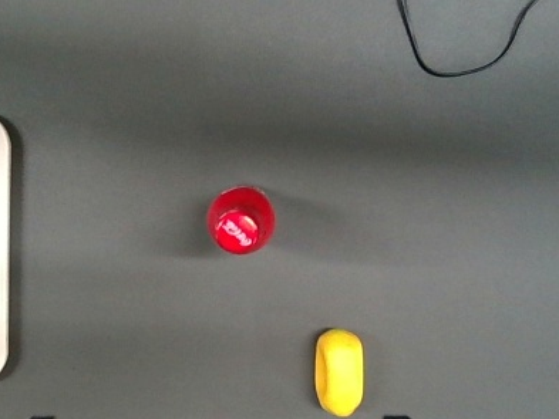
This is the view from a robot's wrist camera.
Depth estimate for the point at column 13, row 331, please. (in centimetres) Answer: 52.2 centimeters
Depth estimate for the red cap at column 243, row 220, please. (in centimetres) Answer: 34.1 centimeters
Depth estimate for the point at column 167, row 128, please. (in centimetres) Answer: 51.7 centimeters
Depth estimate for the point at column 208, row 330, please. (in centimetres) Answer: 53.0 centimeters
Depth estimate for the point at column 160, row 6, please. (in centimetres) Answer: 51.1 centimeters
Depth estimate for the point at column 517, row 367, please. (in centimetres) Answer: 54.6 centimeters
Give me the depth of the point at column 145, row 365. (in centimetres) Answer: 53.0 centimeters
